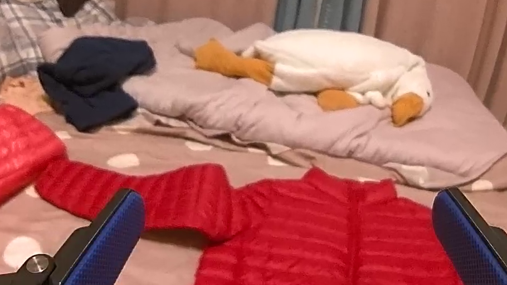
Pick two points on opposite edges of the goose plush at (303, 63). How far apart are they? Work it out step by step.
True size: about 72.0 cm
Edges: (207, 42), (431, 91)
Size in the image = sqrt((431 - 207)^2 + (91 - 42)^2) = 229 px
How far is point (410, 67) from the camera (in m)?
1.050
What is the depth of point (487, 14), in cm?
141.3
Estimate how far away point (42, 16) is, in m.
1.000
